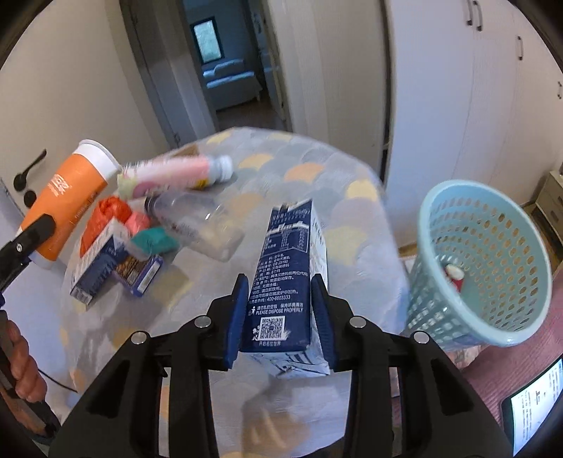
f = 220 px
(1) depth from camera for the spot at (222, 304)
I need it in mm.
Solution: Somewhere near 89 millimeters.
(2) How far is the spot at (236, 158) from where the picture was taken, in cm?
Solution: It's roughly 37.3 centimeters from the lens.
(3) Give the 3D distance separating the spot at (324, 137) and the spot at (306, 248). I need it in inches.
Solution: Approximately 44.7 inches.
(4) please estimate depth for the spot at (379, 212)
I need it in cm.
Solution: 23.8 centimeters, roughly.
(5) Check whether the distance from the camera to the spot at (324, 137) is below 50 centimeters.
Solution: no
